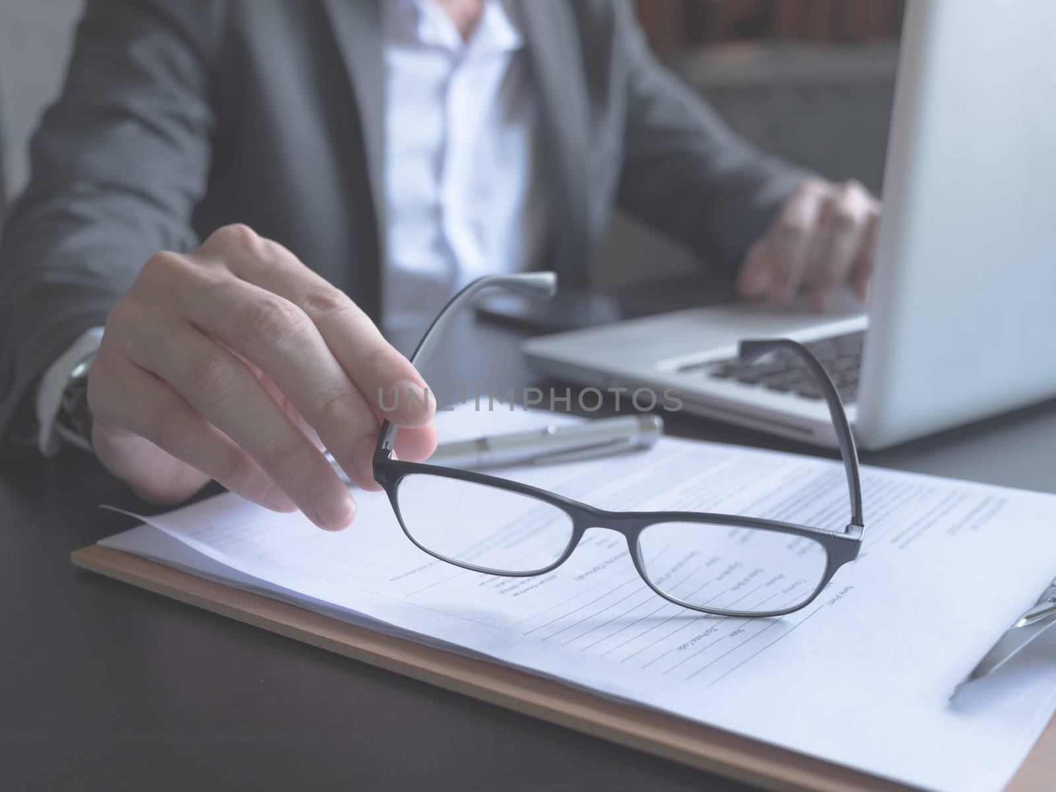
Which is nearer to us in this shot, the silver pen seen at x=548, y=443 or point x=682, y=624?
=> Point x=682, y=624.
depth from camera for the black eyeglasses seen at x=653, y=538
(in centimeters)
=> 39.9 cm.
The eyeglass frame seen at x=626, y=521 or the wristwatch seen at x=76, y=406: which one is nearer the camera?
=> The eyeglass frame.
